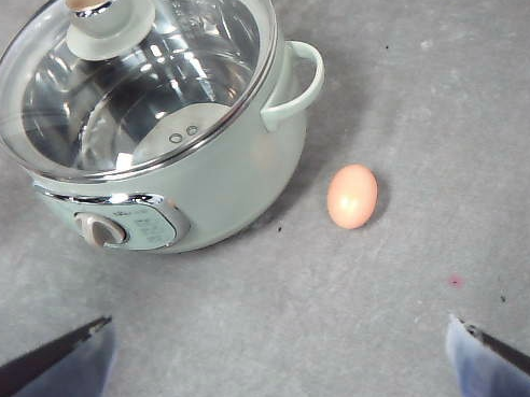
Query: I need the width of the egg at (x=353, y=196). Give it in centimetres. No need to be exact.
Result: 4 centimetres
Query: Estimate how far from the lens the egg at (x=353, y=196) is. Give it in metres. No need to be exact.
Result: 0.40 metres
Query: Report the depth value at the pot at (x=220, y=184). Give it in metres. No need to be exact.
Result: 0.36 metres
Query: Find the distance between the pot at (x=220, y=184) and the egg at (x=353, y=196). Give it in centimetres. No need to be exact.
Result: 11 centimetres
